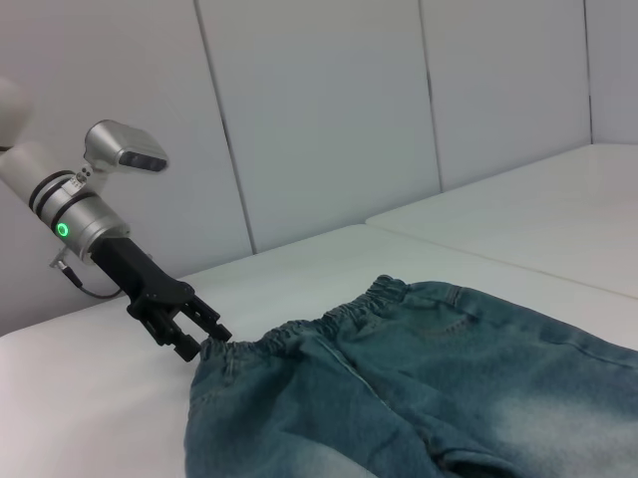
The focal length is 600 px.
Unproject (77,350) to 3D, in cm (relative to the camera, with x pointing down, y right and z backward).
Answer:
(13.5, -30.7, -75.2)

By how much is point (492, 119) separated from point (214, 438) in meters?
0.899

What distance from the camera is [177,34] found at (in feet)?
2.960

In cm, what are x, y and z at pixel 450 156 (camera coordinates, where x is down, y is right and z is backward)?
(-16.0, 23.7, -115.2)

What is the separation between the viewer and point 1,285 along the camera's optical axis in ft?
2.892

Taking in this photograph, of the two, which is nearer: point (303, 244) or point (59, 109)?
point (59, 109)

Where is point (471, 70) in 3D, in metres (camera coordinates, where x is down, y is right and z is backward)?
(-0.317, 0.270, -1.128)

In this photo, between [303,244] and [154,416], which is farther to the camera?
[303,244]

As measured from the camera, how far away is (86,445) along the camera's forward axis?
1.747 ft

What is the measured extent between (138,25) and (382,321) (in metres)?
0.569

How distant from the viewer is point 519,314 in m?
0.586

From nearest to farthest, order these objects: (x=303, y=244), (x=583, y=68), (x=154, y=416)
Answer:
(x=154, y=416), (x=303, y=244), (x=583, y=68)

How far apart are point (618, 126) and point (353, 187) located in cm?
57.0

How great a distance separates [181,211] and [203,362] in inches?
16.71

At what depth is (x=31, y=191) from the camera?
0.611 m

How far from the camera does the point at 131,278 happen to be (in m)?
0.601

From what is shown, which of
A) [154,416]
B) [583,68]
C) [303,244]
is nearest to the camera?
[154,416]

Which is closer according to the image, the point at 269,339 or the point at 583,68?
the point at 269,339

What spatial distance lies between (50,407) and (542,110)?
1.027m

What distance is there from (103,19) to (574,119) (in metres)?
0.918

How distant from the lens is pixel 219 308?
80.0cm

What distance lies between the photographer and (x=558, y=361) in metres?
0.509

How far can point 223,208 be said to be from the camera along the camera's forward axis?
39.02 inches
